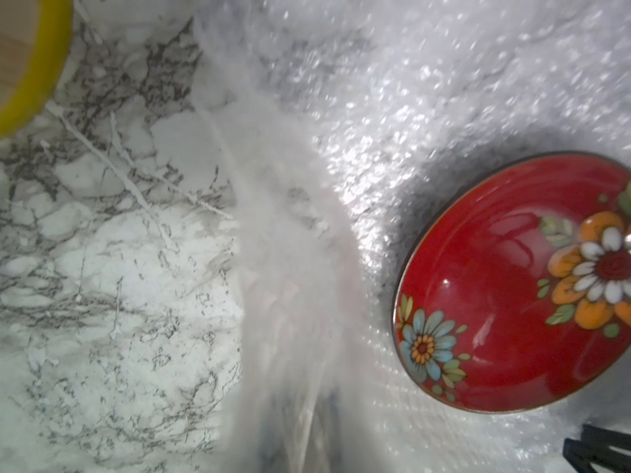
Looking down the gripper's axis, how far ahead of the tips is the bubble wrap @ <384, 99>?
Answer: approx. 0.094 m
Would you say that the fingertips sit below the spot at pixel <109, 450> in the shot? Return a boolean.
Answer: false
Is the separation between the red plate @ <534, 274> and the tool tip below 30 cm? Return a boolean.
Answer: true
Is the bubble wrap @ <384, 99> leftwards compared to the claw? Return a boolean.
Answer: false
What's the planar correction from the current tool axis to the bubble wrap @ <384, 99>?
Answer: right 0.044 m, then up 0.088 m
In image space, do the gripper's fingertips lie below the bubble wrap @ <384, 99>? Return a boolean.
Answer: true
